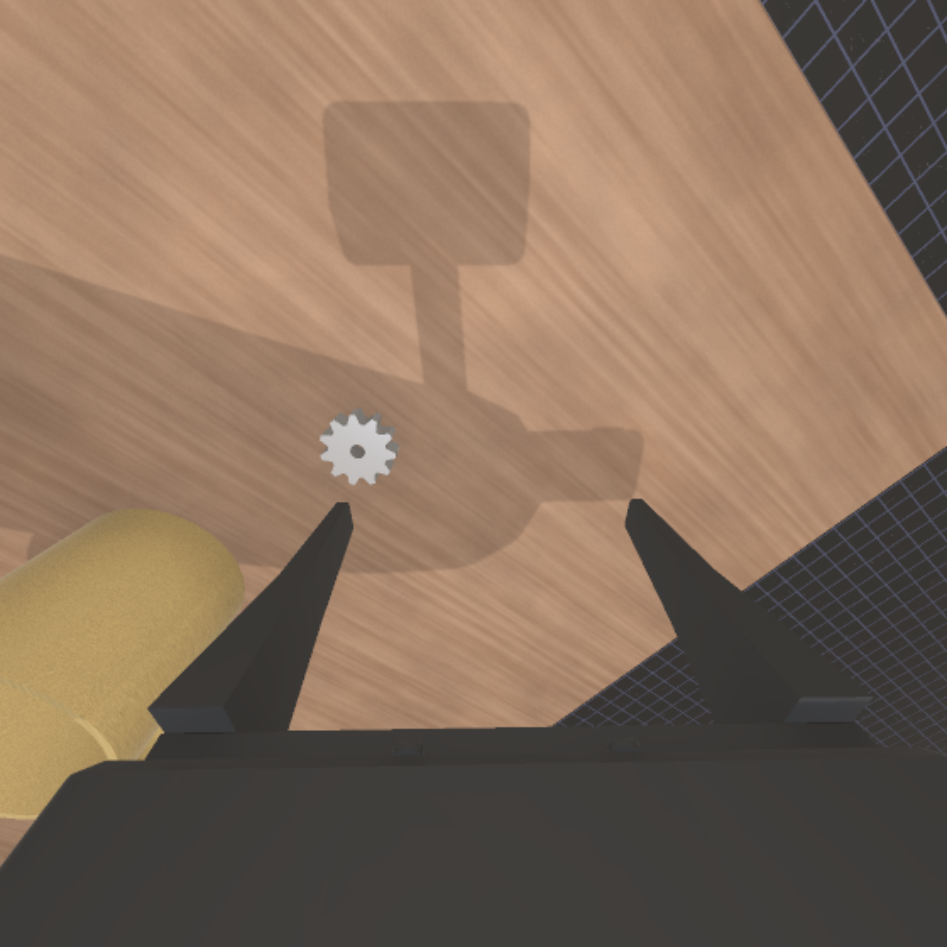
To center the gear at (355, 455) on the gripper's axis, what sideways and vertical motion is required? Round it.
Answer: left 6 cm and up 0 cm
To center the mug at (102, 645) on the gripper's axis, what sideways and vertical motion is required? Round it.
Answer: left 13 cm and down 4 cm
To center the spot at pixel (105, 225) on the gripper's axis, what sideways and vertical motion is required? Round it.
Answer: left 14 cm and up 9 cm
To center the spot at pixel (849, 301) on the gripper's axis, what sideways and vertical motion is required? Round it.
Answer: right 15 cm and up 6 cm
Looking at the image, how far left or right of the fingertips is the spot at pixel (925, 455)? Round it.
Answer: right 21 cm
